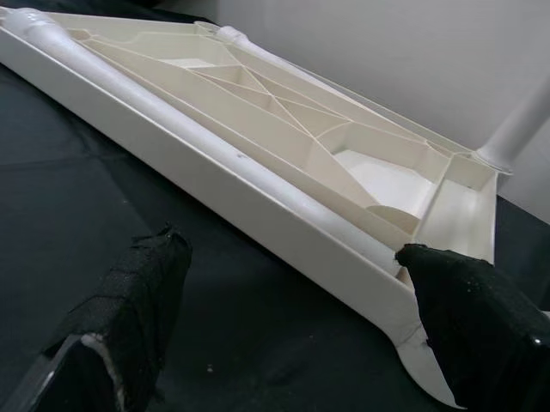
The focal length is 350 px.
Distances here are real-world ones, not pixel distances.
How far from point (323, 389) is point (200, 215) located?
0.413 feet

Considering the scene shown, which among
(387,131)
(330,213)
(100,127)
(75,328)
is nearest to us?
(75,328)

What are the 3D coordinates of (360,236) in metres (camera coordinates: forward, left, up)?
(0.189, -0.046, -0.018)

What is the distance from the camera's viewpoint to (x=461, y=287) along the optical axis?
0.074 metres

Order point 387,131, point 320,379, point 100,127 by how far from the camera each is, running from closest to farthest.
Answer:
point 320,379
point 100,127
point 387,131

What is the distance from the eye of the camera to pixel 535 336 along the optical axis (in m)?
0.058

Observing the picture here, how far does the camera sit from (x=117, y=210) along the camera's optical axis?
8.24 inches

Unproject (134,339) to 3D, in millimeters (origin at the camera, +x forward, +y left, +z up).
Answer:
(67, 27, -26)

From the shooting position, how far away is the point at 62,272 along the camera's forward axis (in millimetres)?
166

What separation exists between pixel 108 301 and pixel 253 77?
0.354 meters

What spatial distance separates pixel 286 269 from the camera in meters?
0.213

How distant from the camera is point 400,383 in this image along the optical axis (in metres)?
0.176

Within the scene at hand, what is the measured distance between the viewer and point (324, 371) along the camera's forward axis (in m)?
0.168

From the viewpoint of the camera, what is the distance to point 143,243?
0.085 m

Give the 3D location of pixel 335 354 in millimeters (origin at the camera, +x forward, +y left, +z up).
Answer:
(178, -31, -78)

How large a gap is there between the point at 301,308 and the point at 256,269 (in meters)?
0.035

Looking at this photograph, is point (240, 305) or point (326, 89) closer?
point (240, 305)

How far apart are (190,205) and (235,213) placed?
0.038 m

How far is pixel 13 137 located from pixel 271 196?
0.183 meters

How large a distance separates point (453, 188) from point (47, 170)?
14.75 inches

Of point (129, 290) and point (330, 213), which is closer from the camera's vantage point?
point (129, 290)

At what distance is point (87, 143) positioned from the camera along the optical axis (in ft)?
0.828
